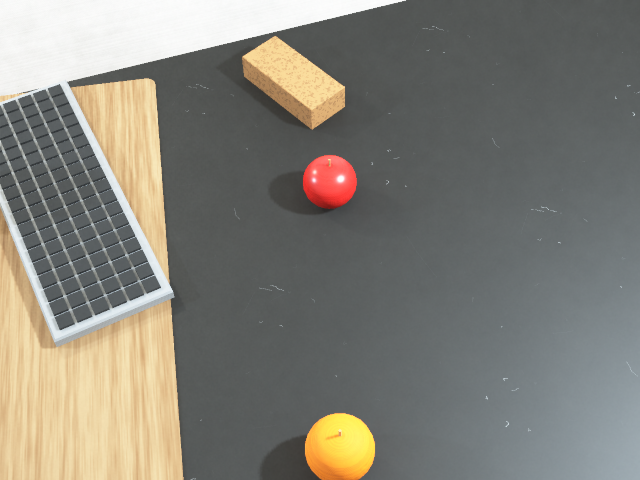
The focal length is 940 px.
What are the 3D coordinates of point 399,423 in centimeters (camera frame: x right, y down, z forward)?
(7.7, 17.8, 91.4)

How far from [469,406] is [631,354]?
17.8cm

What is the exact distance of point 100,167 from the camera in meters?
1.087

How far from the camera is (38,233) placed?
3.400ft

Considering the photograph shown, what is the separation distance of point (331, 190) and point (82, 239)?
0.908ft

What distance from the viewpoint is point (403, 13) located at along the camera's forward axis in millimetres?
1263

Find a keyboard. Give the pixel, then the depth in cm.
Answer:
[72,218], 104.4 cm

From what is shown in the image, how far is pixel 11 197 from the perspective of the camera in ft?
3.488

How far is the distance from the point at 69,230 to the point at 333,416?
37.6 cm

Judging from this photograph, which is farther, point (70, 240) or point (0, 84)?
point (0, 84)

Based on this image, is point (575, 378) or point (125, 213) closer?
point (575, 378)

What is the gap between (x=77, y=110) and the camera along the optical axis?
114.5 centimetres

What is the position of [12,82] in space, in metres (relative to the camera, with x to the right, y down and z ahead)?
(-0.465, -0.238, 1.424)

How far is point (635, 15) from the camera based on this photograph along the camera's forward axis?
4.110 ft

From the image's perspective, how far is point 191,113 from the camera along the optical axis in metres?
1.161

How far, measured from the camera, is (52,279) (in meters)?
0.997

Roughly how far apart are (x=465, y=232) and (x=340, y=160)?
0.526 feet

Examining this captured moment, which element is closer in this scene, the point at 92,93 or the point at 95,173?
the point at 95,173
